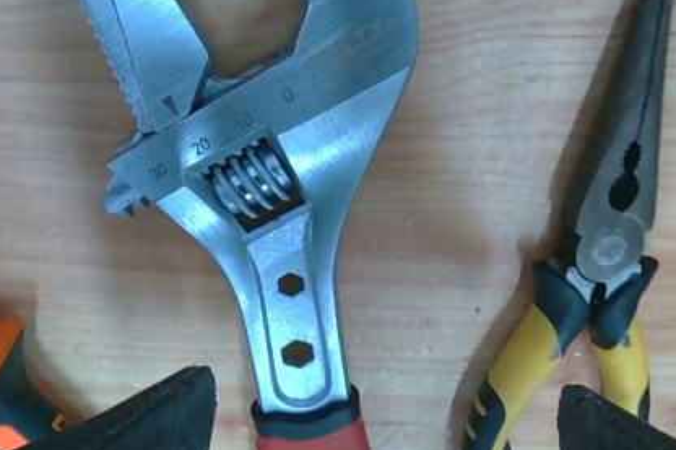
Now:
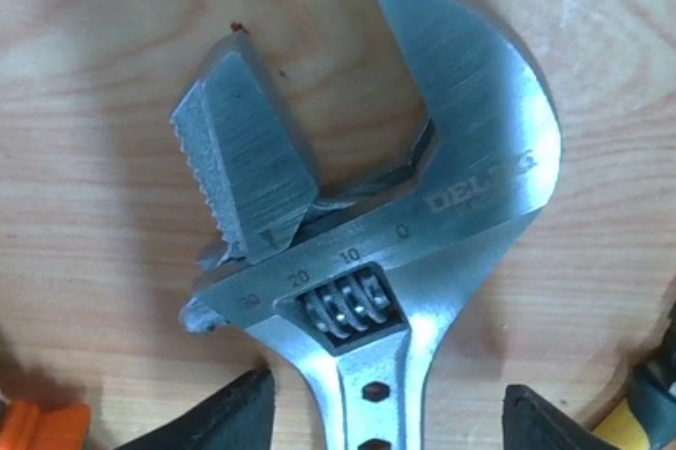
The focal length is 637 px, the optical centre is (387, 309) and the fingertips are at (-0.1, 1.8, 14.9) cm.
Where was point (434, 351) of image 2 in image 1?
[338, 236]
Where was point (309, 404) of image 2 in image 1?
[235, 316]
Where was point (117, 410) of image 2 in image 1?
[52, 328]
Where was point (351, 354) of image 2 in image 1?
[263, 241]
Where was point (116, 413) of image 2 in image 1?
[51, 332]
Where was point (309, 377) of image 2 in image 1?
[225, 267]
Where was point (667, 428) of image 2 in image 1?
[571, 318]
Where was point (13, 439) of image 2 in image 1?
out of view
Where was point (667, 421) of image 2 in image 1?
[570, 311]
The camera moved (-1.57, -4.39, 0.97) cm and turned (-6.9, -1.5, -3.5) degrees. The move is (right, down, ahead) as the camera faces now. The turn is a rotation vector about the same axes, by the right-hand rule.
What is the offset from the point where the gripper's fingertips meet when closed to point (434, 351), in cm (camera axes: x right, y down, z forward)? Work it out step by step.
Match in image 1: (338, 236)
Lens distortion: small
With the camera's turn undone = (338, 236) rotated by (6.9, 1.5, 3.5) degrees = (361, 155)
Disparity in y = 155 - 351 = -196 px
Pixels from centre = 155 - 309 = -154 px
Depth = (focal length · move down - pixels from centre · move ahead) / disparity = (637 · (-4.39) - (-154) · 0.97) / (-196) = (-2796.43 - (-149.38)) / (-196) = -2647.05 / (-196) = 13.5 cm
Right of the camera = (x - centre x) · depth / focal length = (434 - 387) · 13.5 / 637 = 1.0 cm
Down from the camera = (y - centre y) · depth / focal length = (351 - 309) · 13.5 / 637 = 0.9 cm
Offset = (right, down, depth) - fingertips = (1.0, 0.9, 13.5) - (-0.1, 1.8, 14.9) = (1.1, -0.9, -1.4) cm
Between the fingers? maybe
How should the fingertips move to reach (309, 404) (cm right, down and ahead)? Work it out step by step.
Match in image 1: (235, 316)
Lens distortion: small
With the camera's turn undone = (235, 316) rotated by (6.9, 1.5, 3.5) degrees = (254, 230)
Disparity in y = 230 - 404 = -174 px
Pixels from centre = 230 - 309 = -79 px
Depth = (focal length · move down - pixels from centre · move ahead) / disparity = (637 · (-4.39) - (-79) · 0.97) / (-174) = (-2796.43 - (-76.63)) / (-174) = -2719.8 / (-174) = 15.6 cm
Right of the camera = (x - centre x) · depth / focal length = (309 - 387) · 15.6 / 637 = -1.9 cm
Down from the camera = (y - centre y) · depth / focal length = (404 - 309) · 15.6 / 637 = 2.3 cm
Offset = (right, down, depth) - fingertips = (-1.9, 2.3, 15.6) - (-0.1, 1.8, 14.9) = (-1.8, 0.5, 0.7) cm
Between the fingers? yes
